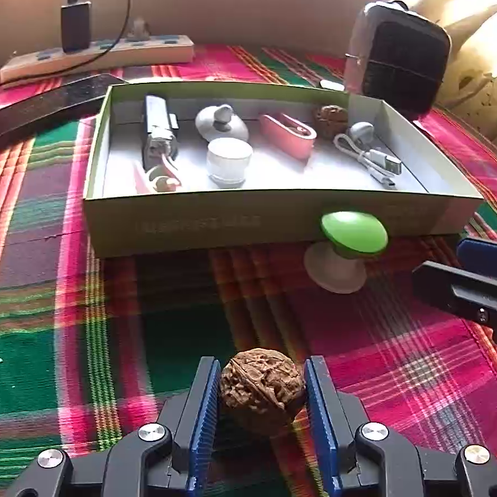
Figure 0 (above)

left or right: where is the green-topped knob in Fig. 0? Right
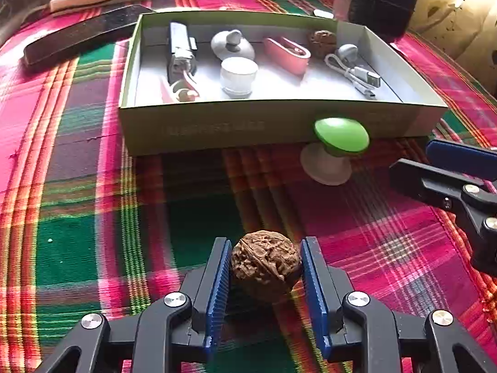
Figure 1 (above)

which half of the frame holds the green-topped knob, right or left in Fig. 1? Right
